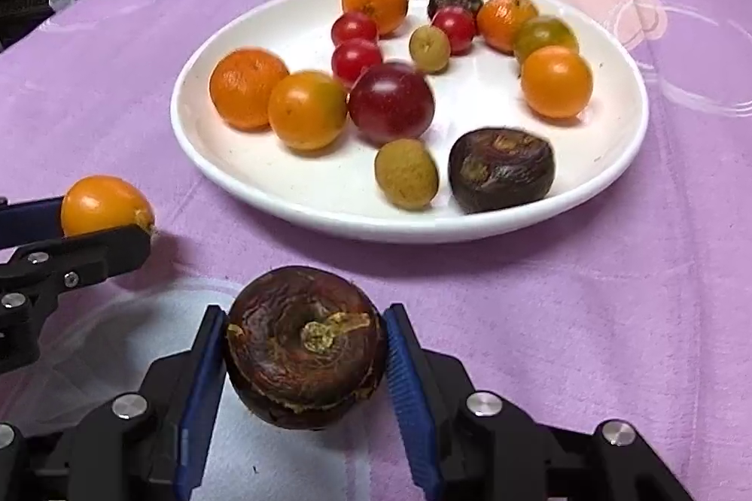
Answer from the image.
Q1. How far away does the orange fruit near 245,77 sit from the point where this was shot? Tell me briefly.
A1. Maybe 224 millimetres.

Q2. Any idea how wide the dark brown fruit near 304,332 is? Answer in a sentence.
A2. It measures about 37 millimetres.

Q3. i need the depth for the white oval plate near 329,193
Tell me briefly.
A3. Estimated at 201 millimetres.

